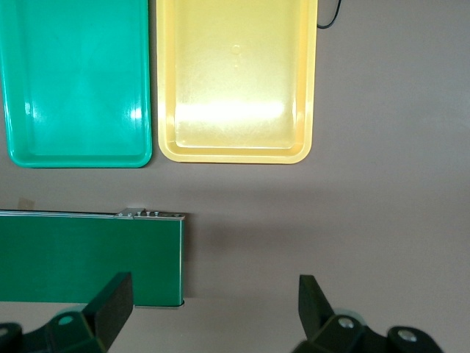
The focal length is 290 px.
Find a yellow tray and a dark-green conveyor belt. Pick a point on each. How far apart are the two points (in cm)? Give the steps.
Yellow tray: pixel (235, 74), depth ≈ 50.0 cm
Dark-green conveyor belt: pixel (89, 257), depth ≈ 46.8 cm
Gap across the image ≈ 39.7 cm
Depth gap = 50.0 − 46.8 = 3.2 cm
Total distance = √(gap across the image² + depth gap²) = √(39.7² + 3.2²) = 39.8 cm
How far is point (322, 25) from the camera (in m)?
0.492
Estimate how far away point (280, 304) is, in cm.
55.0
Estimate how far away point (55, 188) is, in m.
0.524
